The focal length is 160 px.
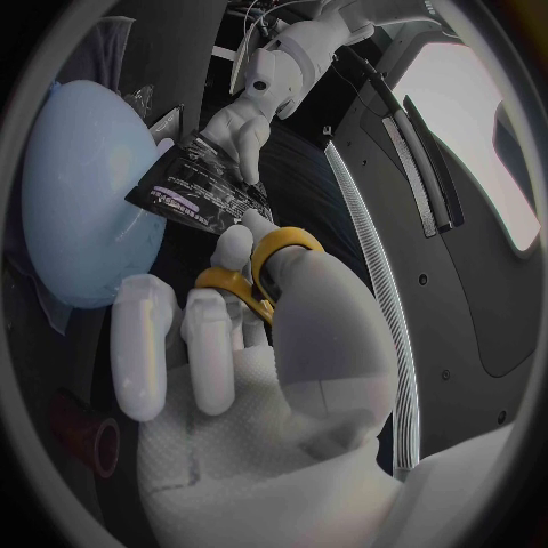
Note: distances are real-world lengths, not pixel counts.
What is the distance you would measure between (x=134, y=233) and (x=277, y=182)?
4.328ft

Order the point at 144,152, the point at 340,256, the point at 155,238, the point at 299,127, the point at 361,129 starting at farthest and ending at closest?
the point at 299,127 → the point at 361,129 → the point at 340,256 → the point at 155,238 → the point at 144,152

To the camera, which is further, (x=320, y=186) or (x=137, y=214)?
(x=320, y=186)

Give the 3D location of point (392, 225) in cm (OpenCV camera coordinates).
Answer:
(118.8, -37.2, 118.5)

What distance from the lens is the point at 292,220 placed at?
1.122 metres

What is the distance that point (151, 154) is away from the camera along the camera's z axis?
100 mm

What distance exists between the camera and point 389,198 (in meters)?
1.222

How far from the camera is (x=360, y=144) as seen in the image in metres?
1.653

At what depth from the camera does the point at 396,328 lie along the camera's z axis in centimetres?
100.8

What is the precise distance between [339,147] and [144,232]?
9.378 feet

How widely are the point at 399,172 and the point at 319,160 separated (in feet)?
4.101

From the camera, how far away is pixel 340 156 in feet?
6.639

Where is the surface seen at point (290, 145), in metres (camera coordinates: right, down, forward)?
(0.290, -1.391, 1.810)

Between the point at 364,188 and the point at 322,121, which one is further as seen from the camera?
the point at 322,121

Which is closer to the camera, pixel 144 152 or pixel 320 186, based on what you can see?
pixel 144 152

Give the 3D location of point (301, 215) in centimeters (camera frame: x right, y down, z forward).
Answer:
(26.8, -38.2, 121.1)

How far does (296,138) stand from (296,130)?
36.0 cm

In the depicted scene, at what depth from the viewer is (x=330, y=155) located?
7.472ft

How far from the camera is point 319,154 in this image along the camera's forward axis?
2.236 m

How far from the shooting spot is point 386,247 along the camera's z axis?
1225mm

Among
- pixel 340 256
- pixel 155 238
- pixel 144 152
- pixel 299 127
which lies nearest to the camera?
pixel 144 152

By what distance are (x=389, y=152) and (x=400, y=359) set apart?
5.557 feet

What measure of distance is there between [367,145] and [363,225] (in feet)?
3.153
